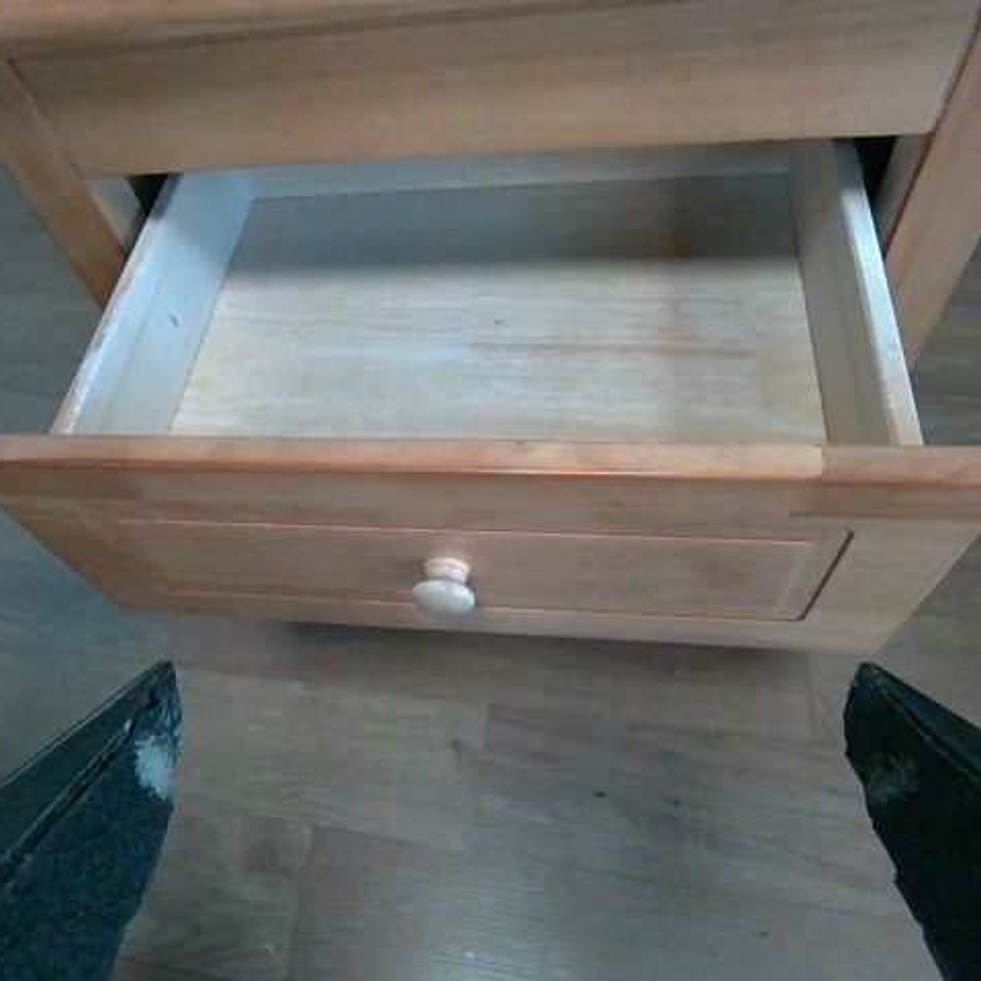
Between the round knob at column 444, row 593 and the drawer at column 599, row 379, the one closer to the camera is the round knob.
The physical width of the round knob at column 444, row 593 comes out to 2.1 centimeters.
